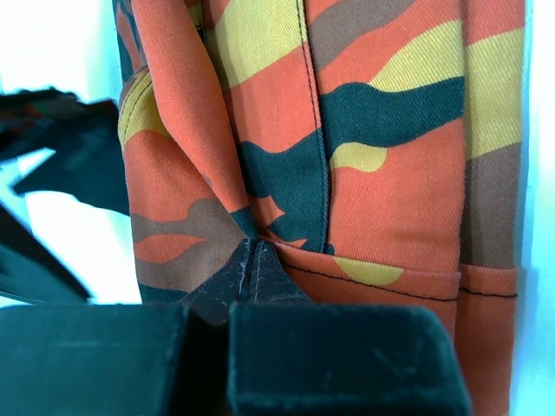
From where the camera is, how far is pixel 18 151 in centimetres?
17.6

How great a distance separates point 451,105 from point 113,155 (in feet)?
0.602

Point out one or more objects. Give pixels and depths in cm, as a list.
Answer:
- trousers (389, 173): 10.6 cm

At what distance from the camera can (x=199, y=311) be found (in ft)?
0.244

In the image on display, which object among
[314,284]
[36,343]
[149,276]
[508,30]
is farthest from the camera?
[149,276]

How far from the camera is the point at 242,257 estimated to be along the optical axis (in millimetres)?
120

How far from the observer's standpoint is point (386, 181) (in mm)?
107

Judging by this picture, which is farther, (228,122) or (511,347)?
(228,122)

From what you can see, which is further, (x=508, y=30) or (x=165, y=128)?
(x=165, y=128)

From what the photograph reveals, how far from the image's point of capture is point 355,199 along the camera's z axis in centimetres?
11.5

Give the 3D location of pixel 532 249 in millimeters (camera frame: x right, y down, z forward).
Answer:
(72, 10, 93)

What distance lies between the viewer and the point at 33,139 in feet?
0.574

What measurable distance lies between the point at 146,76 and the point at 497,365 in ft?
0.568

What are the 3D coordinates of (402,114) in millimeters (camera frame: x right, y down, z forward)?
(39, -28, 99)

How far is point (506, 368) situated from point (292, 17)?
134 mm

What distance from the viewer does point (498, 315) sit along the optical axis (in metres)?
0.098

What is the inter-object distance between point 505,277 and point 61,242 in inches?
18.60

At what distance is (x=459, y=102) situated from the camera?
9.1 centimetres
